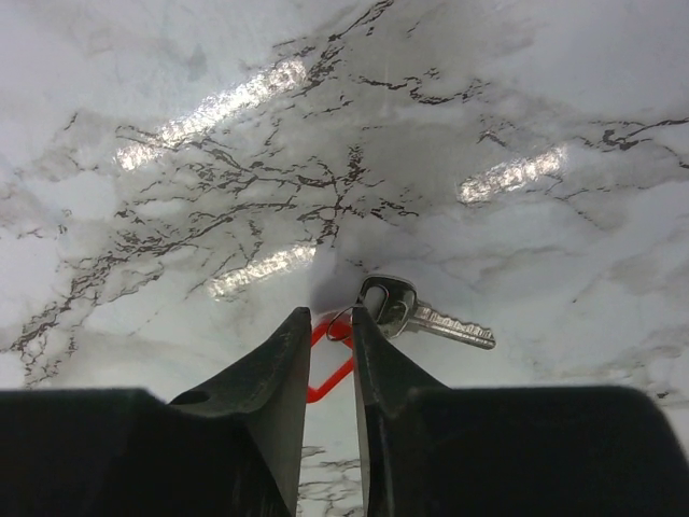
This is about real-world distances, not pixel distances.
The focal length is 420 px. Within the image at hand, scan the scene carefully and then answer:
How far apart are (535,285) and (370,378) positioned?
0.082 m

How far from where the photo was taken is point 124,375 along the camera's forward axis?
189mm

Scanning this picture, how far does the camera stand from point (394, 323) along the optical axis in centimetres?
15.3

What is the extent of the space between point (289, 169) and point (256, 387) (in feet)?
0.245

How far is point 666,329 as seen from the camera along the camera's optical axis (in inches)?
5.60

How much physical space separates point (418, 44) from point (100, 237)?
12.8cm

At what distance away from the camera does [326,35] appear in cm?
11.4

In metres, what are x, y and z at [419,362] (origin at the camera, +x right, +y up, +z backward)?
(0.028, -0.039, -0.162)

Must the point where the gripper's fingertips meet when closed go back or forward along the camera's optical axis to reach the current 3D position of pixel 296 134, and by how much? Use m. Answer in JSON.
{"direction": "back", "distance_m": 0.021}

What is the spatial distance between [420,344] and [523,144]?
78mm

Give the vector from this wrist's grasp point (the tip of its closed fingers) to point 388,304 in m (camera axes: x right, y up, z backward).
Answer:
(0.020, 0.004, 0.000)

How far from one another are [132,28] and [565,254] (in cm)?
14.7

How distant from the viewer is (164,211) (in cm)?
14.6

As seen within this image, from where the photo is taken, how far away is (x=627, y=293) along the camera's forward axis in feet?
0.453

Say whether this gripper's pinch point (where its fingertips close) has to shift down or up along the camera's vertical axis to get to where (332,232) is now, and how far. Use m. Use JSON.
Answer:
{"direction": "up", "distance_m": 0.029}

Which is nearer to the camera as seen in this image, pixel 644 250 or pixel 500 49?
pixel 500 49

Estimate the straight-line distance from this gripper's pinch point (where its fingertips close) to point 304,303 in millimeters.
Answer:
13

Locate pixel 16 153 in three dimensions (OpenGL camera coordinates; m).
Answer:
(-0.113, 0.037, -0.143)

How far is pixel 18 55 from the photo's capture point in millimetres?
127

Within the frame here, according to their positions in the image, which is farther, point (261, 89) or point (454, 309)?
point (454, 309)

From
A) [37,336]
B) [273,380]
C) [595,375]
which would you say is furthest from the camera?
[37,336]

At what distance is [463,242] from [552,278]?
3.2cm

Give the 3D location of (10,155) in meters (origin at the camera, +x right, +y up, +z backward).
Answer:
(-0.116, 0.036, -0.144)

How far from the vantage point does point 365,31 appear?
0.112 m

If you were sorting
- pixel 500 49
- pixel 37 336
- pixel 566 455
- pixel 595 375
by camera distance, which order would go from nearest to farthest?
pixel 566 455 < pixel 500 49 < pixel 595 375 < pixel 37 336

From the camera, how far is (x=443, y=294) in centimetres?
14.7

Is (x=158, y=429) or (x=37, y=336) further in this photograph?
(x=37, y=336)
